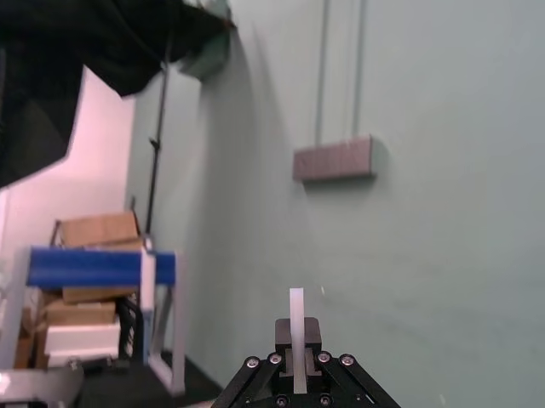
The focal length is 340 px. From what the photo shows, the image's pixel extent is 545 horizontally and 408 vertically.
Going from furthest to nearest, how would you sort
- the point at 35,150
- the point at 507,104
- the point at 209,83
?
the point at 209,83
the point at 35,150
the point at 507,104

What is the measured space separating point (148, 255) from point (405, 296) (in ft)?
1.720

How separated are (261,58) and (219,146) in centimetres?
38.9

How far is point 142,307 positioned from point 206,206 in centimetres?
82.7

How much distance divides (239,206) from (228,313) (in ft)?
1.288

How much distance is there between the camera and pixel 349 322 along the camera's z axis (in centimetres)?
79.0

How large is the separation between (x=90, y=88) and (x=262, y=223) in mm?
2048

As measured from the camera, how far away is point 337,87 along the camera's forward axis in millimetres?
897

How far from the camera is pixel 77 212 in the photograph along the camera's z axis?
2379 mm

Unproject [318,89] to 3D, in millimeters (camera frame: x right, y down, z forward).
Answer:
(123, -342, 954)

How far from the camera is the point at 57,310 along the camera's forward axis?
157.1 centimetres

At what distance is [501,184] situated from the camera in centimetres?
57.0

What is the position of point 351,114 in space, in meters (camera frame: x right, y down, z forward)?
(0.191, -0.242, 0.850)

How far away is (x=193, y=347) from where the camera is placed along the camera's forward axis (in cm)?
141.8

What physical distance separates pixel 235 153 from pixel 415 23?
74.7 cm

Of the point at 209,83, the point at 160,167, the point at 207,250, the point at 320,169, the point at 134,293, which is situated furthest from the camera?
the point at 160,167

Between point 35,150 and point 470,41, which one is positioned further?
point 35,150

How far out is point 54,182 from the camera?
7.552 feet

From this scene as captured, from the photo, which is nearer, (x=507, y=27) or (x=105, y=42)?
(x=507, y=27)

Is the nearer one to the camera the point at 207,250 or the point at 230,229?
the point at 230,229

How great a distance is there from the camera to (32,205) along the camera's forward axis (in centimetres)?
223.8

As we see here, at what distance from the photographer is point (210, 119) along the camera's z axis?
58.43 inches

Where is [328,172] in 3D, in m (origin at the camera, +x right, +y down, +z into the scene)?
(0.131, -0.093, 0.840)
